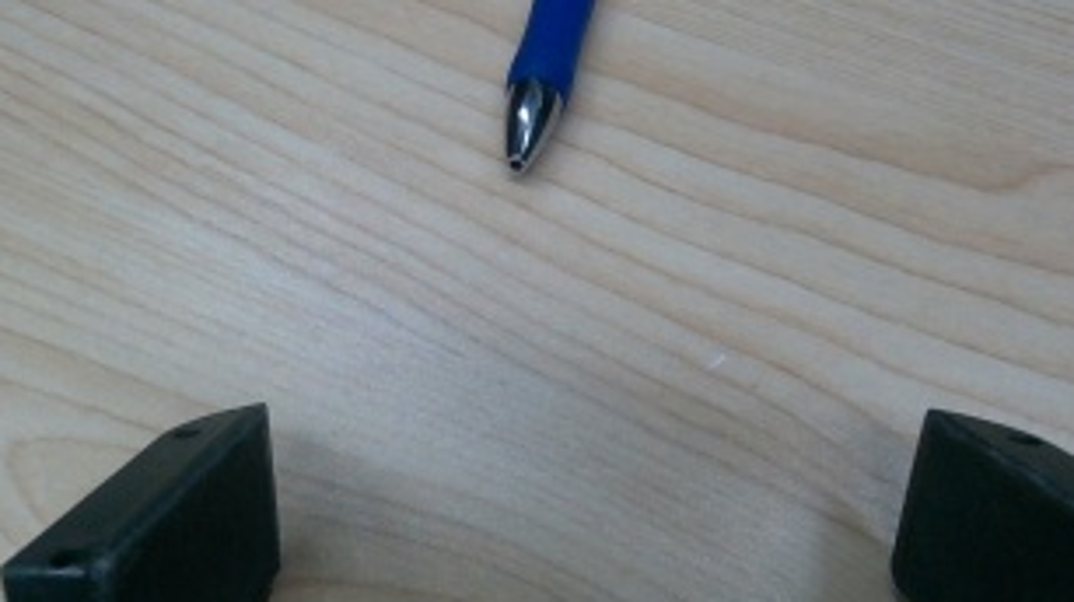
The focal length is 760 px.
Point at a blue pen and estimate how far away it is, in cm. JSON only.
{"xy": [543, 68], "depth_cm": 13.1}
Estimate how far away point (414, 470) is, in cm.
11.1
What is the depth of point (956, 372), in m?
0.116
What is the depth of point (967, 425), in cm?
8.2
